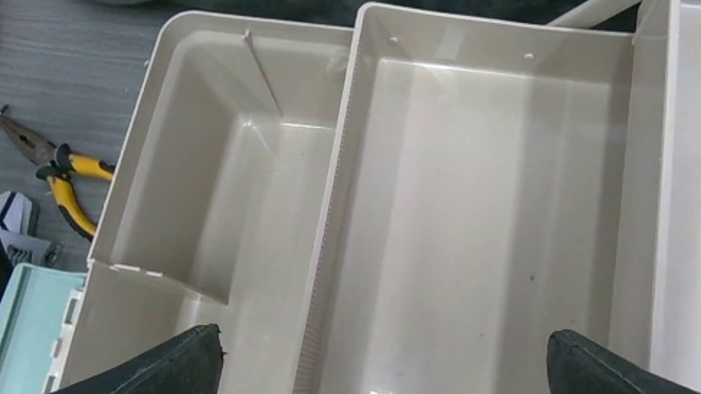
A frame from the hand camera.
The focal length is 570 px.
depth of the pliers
435 mm
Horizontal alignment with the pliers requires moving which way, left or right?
Left
